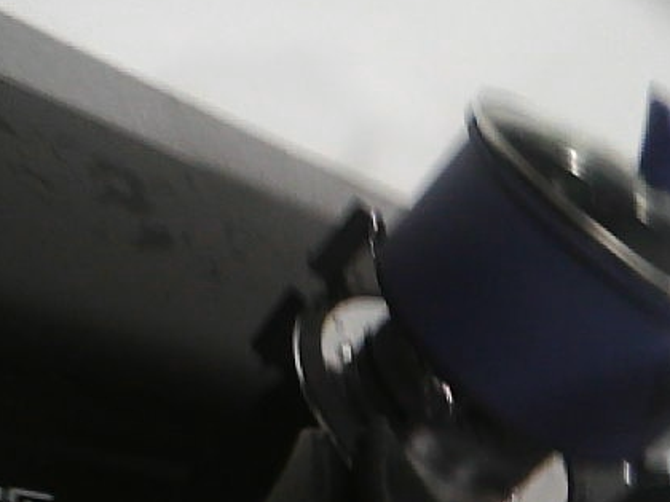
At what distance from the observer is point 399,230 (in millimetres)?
357

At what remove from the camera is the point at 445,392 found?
0.349m

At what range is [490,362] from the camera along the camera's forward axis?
0.312m

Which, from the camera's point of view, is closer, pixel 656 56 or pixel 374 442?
pixel 374 442

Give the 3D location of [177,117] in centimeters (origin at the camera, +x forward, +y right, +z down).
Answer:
(52.5, -10.4, -8.9)

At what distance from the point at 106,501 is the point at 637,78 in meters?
0.520

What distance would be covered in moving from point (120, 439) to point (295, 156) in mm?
327

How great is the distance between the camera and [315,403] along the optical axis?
1.168 feet

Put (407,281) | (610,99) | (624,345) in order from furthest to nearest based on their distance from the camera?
(610,99)
(407,281)
(624,345)

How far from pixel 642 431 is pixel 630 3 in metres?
0.382

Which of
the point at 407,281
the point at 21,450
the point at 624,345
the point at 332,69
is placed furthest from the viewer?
the point at 332,69

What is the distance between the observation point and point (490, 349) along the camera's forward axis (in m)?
0.311

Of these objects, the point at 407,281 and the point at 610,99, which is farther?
the point at 610,99

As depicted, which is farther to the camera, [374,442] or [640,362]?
[640,362]

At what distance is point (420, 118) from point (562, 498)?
12.33 inches

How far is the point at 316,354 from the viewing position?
38.6 cm

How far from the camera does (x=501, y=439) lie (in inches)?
13.83

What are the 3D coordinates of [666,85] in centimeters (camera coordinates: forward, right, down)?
(62.7, 26.3, -13.2)

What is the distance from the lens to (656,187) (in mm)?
344

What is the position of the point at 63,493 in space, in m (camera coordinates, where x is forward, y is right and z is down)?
(0.260, -0.089, 0.079)

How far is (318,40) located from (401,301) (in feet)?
0.924

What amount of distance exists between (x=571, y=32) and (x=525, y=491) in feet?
1.158

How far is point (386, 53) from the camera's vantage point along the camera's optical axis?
57.1 centimetres
